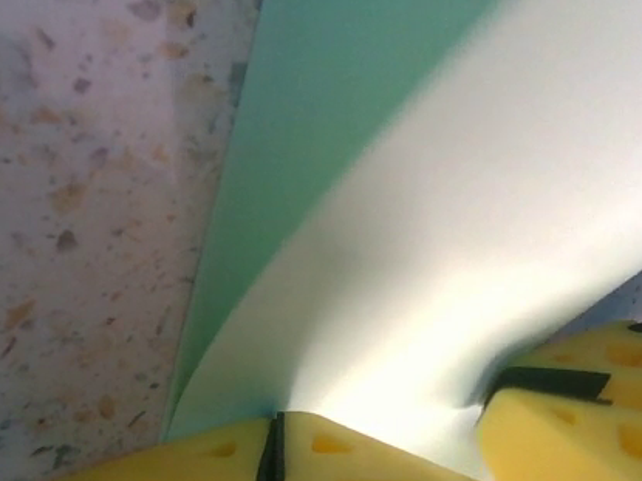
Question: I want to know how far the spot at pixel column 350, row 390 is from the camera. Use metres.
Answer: ~0.100 m

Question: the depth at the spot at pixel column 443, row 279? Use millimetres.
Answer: ~99 mm

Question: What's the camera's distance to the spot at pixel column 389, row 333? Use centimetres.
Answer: ~9.8 cm

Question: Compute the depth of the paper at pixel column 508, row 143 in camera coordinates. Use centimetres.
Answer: ~9.0 cm

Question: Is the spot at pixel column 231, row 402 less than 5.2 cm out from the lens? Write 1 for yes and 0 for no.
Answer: 0

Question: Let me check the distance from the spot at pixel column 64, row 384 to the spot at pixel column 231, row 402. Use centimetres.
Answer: ~2.6 cm

